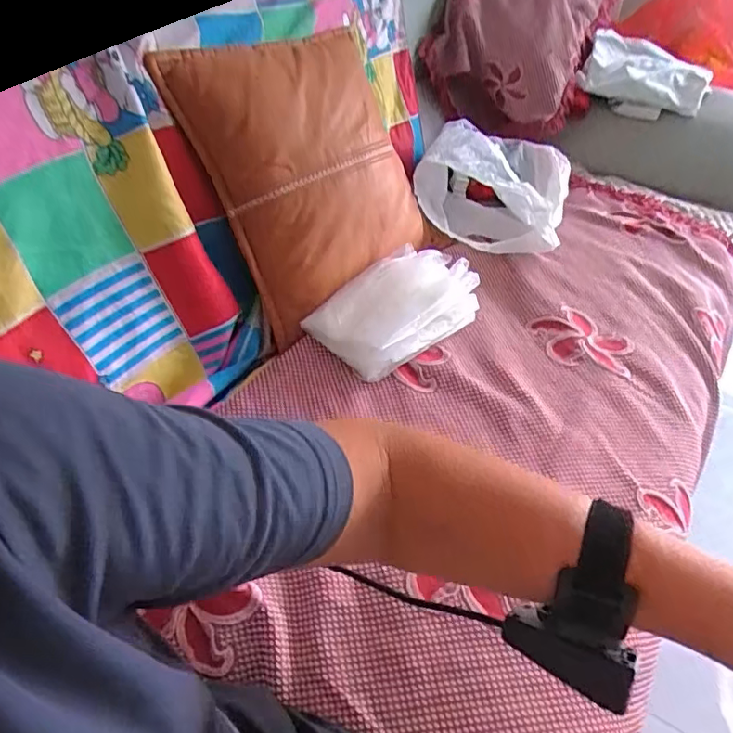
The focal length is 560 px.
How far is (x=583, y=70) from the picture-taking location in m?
1.192

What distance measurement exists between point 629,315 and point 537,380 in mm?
227

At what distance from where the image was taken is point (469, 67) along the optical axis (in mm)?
1155

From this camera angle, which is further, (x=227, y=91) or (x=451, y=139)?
(x=451, y=139)

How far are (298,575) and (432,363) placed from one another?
344 millimetres

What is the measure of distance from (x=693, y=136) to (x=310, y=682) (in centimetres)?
131.9

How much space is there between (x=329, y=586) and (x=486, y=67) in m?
1.107

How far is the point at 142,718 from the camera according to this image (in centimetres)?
20.0

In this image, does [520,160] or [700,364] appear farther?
[520,160]

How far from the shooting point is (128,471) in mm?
194

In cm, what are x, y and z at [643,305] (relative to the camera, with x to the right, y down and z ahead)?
(43.7, -9.6, 88.7)

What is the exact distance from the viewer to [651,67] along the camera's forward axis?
1.185 meters

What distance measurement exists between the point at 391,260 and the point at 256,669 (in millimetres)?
546

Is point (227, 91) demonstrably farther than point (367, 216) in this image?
No

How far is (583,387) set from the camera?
767 millimetres

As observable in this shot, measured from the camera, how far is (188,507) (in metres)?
0.208

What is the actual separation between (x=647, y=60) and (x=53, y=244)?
1.209 m

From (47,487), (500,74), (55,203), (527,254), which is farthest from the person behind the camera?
(500,74)

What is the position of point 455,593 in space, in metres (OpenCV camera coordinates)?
(0.089, 0.228, 0.565)

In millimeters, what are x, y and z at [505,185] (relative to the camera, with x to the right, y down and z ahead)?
(240, -313, 970)

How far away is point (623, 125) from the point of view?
124.8 centimetres

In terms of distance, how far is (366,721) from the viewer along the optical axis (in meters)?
0.510

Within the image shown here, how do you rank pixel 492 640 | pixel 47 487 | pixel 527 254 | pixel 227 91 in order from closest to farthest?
pixel 47 487
pixel 492 640
pixel 227 91
pixel 527 254
